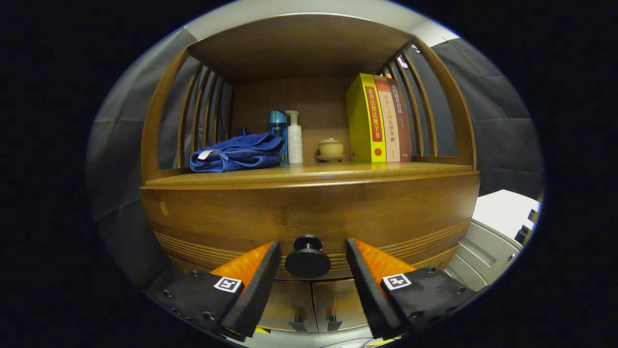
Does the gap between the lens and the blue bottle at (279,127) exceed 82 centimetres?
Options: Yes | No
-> No
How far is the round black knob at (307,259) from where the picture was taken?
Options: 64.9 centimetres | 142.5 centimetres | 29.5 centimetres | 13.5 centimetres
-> 13.5 centimetres
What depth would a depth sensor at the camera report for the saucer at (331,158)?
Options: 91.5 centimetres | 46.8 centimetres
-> 46.8 centimetres
